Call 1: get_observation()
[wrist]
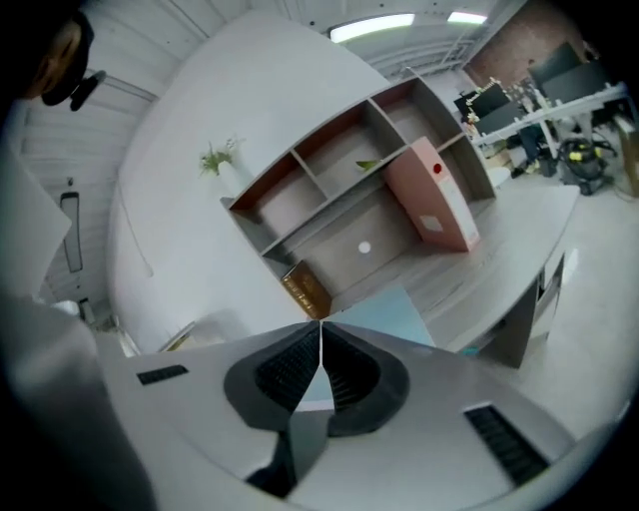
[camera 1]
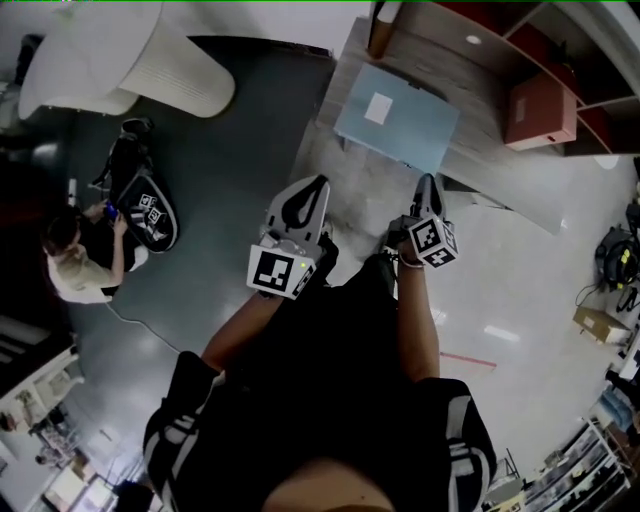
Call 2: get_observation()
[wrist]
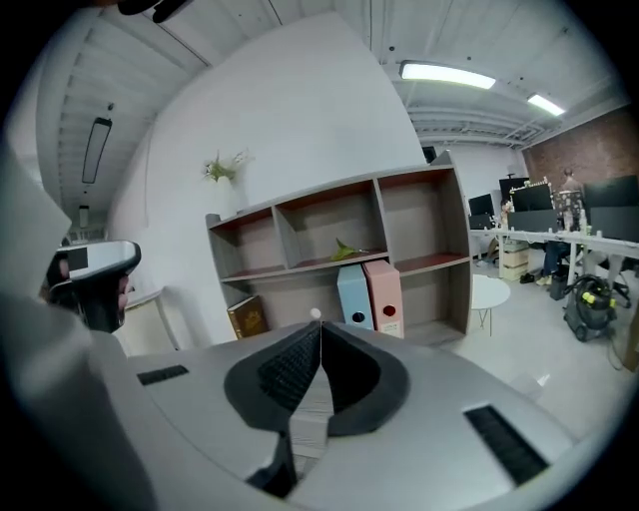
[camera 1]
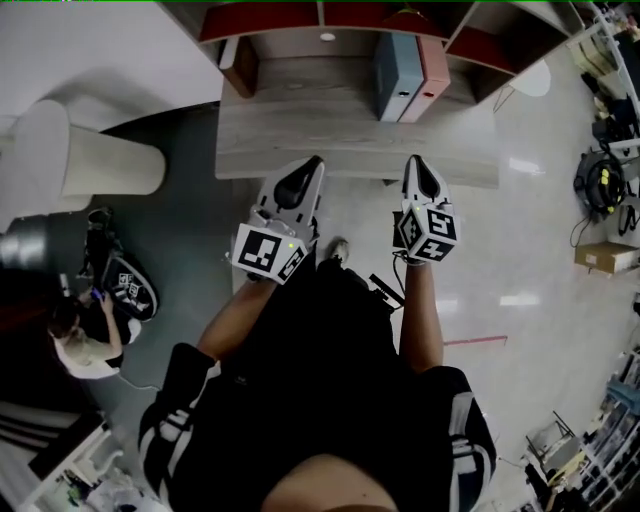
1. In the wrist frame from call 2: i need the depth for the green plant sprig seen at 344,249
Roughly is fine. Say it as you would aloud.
Forty-seven centimetres.
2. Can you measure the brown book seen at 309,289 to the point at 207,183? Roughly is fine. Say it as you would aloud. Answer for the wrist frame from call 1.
Seventy-three centimetres.
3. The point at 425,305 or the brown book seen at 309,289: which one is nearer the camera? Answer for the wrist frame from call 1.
The point at 425,305.
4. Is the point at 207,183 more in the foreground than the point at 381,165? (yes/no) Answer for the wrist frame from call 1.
No.
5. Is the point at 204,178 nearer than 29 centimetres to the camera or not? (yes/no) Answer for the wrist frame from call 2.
No.
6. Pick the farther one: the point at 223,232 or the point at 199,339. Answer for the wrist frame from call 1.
The point at 199,339.
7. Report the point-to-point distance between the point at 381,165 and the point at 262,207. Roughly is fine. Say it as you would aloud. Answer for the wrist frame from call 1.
Fifty centimetres.
